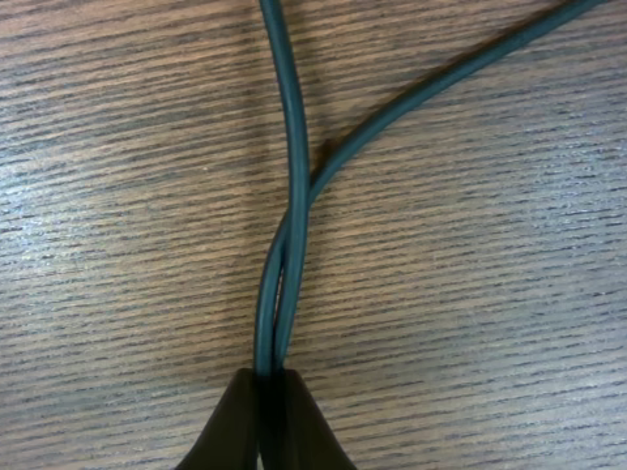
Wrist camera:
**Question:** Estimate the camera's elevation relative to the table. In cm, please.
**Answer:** 9.4 cm

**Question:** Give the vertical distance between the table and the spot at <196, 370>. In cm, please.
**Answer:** 0.0 cm

